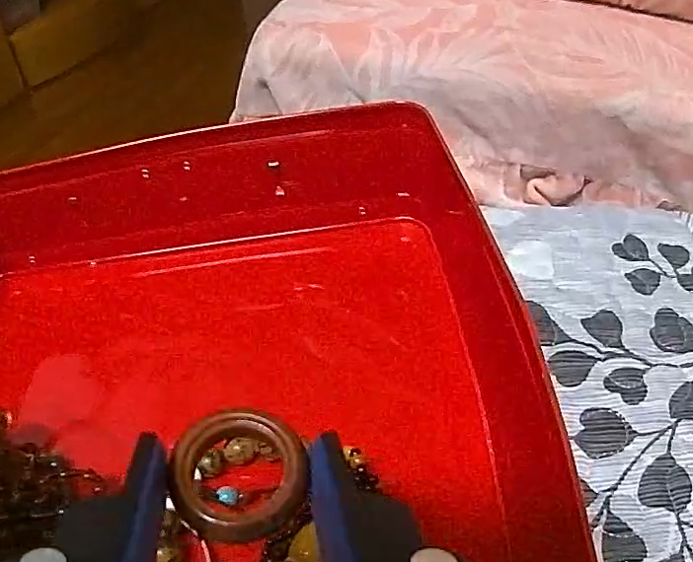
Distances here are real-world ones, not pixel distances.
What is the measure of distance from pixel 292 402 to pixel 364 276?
2.95 inches

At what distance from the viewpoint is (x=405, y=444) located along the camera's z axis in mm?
219

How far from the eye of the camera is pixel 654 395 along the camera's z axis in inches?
8.72

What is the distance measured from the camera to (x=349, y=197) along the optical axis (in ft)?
0.97

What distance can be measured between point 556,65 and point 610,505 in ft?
1.67

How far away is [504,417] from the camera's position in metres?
0.20

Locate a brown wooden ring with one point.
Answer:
[243, 439]

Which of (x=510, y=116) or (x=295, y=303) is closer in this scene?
(x=295, y=303)

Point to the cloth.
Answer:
[682,407]

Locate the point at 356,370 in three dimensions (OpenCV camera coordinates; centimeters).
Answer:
(0.5, 3.6, 24.5)

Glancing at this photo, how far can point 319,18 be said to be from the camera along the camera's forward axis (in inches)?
26.56

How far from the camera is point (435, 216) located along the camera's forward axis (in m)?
0.28

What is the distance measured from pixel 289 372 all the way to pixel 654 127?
0.48 metres

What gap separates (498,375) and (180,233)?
6.87 inches

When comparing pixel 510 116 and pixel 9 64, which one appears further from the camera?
pixel 9 64

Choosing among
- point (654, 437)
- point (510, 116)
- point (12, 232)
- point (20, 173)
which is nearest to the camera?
point (654, 437)

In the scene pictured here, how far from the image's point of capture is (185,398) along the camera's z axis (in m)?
0.24

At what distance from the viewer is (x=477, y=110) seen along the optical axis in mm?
598

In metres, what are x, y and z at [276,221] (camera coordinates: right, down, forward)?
(-0.034, -0.030, 0.300)
